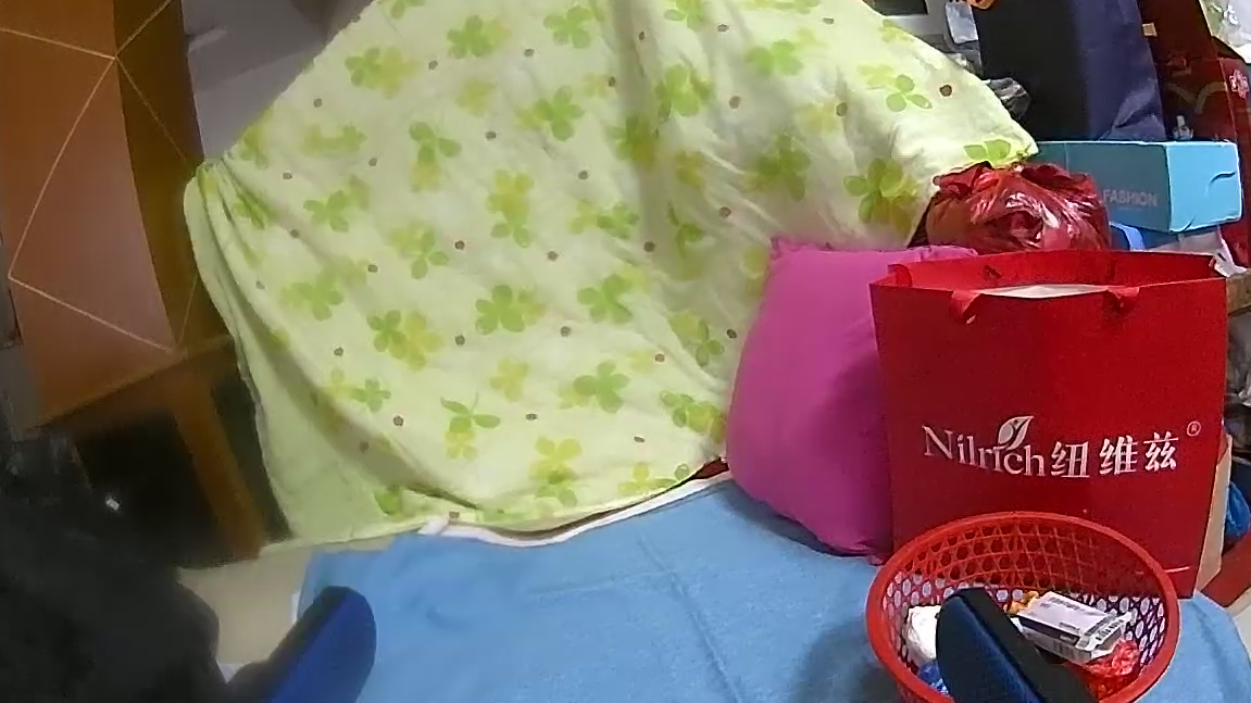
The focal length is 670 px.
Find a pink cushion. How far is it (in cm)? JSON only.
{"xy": [805, 442], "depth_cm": 76.6}
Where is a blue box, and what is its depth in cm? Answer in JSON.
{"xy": [1174, 187], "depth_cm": 57.9}
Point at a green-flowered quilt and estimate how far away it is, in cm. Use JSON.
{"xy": [486, 251], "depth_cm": 119.7}
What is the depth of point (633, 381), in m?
1.211
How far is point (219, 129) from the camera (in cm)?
333.2
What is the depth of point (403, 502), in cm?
115.9
